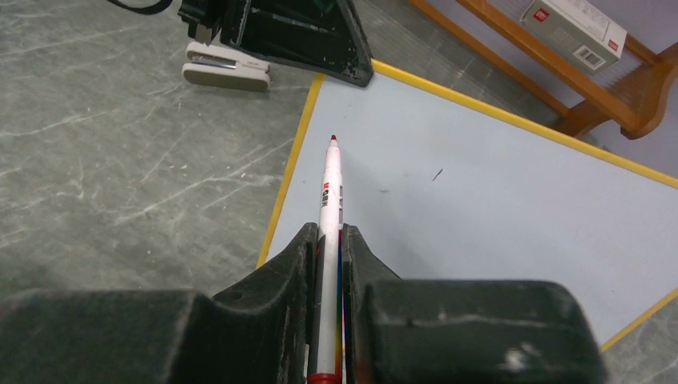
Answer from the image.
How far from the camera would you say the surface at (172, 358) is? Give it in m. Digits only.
0.034
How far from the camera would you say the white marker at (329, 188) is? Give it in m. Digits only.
0.160
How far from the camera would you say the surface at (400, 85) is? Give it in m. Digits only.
0.217
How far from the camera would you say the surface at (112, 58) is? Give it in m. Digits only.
0.423
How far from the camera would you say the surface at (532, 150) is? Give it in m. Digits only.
0.235
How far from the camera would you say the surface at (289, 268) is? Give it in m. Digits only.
0.098
